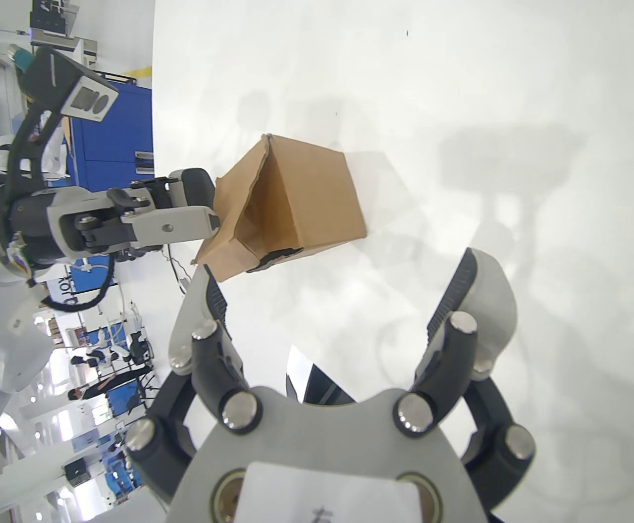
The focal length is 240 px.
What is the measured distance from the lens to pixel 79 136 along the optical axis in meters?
0.851

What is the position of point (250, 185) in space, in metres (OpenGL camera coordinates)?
(-0.047, 0.042, -0.151)

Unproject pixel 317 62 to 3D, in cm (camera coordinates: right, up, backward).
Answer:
(-0.7, 17.9, -21.9)

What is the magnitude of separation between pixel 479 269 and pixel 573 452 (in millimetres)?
179

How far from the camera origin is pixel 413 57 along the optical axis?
0.166 metres

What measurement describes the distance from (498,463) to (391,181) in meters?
0.175

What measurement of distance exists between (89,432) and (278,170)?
6.239 meters

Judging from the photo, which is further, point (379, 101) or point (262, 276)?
point (262, 276)

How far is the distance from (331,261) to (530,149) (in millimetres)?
173

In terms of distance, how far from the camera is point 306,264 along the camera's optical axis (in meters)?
0.271

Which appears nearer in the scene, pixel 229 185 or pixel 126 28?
pixel 229 185

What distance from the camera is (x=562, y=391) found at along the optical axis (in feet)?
0.467

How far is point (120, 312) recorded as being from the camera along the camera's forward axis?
408.6 cm

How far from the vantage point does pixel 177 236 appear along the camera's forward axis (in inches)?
5.92

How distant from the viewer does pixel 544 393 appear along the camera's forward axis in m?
0.149

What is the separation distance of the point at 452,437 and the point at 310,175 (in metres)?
0.243

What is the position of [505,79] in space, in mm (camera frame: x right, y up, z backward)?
(108, 103, -136)

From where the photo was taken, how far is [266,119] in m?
0.276

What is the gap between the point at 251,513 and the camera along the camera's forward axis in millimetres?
43

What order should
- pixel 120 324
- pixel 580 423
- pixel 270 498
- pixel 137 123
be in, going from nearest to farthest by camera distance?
pixel 270 498, pixel 580 423, pixel 137 123, pixel 120 324

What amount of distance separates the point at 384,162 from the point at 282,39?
7.32 inches

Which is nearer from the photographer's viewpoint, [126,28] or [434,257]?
[434,257]

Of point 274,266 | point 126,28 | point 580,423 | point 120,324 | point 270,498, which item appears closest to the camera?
point 270,498
